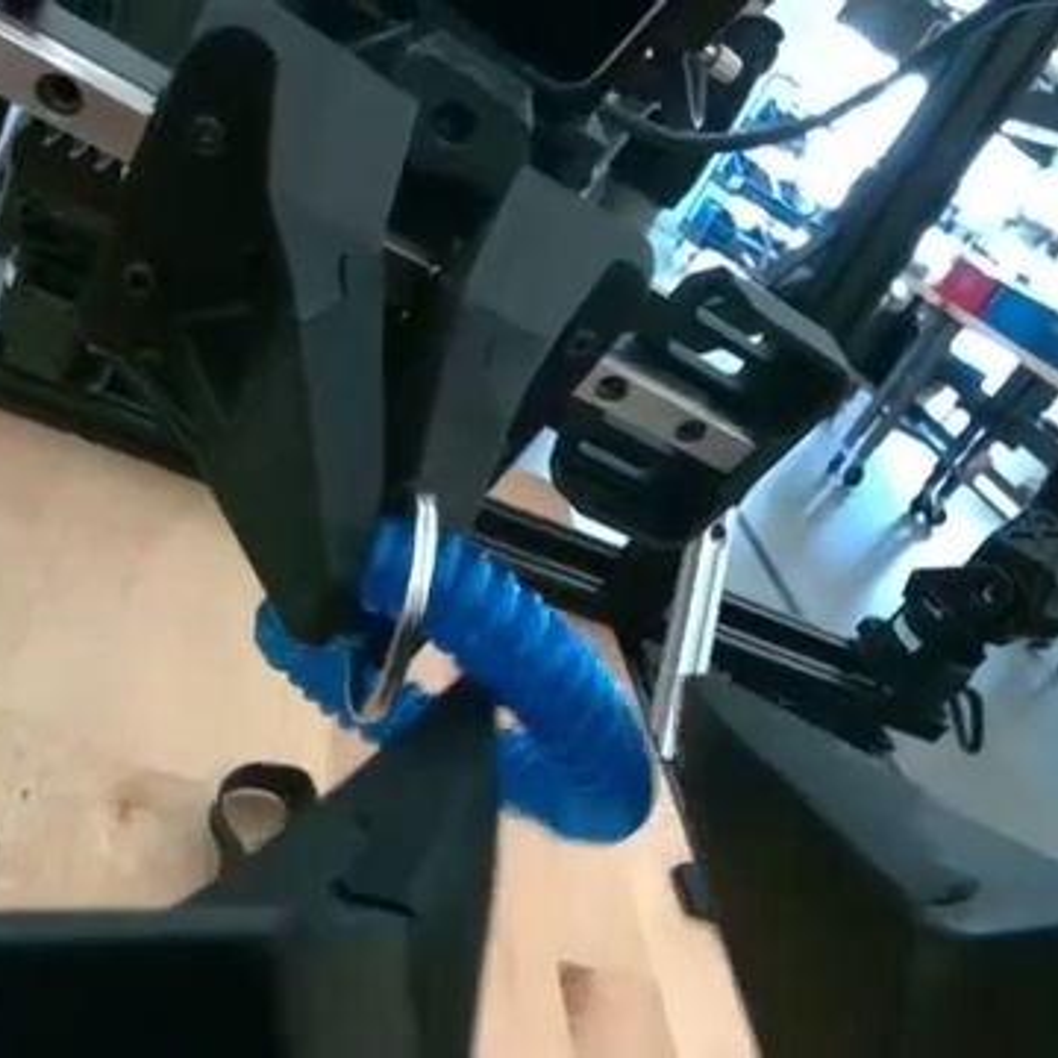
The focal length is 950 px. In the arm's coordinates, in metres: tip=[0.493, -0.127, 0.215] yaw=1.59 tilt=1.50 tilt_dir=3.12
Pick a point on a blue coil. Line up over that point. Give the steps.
Blue coil: pixel (577, 762)
Where the gripper would land: (591, 705)
Gap right in the picture ≈ 0.001 m
Gap up in the picture ≈ -0.004 m
Picture right, in the arm's axes = (cos(yaw), sin(yaw)) = (cos(1.59), sin(1.59)) = (-0.019, 1.000)
Picture up, in the arm's axes = (-sin(yaw), cos(yaw)) = (-1.000, -0.019)
Move = gap right × picture right + gap up × picture up = 0.001 × (-0.019, 1.000) + (-0.004) × (-1.000, -0.019) = (0.004, 0.001) m
Goal = tip + move = (0.493, -0.127) + (0.004, 0.001) = (0.497, -0.126) m
Length of the move = √(0.004² + 0.001²) = 0.004 m
Lined up before moving (within 0.02 m)? 0.004 < 0.02, so yes
